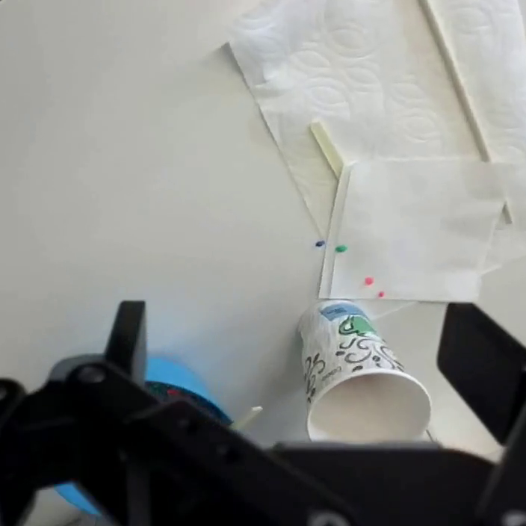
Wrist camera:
<question>Could a parallel gripper set to 300 mm close around the white napkin at column 419, row 208? (Y/N)</question>
<answer>Y</answer>
